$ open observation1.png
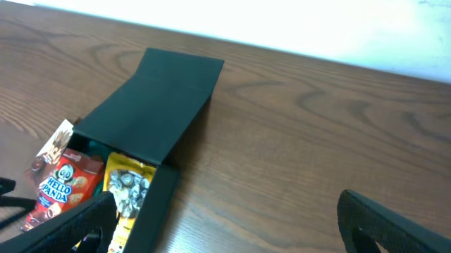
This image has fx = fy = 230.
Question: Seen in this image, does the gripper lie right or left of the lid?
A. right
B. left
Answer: A. right

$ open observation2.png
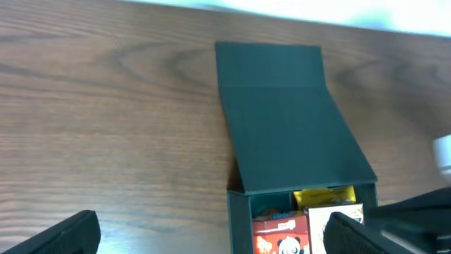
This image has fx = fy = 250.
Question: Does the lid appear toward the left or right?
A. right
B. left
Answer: A. right

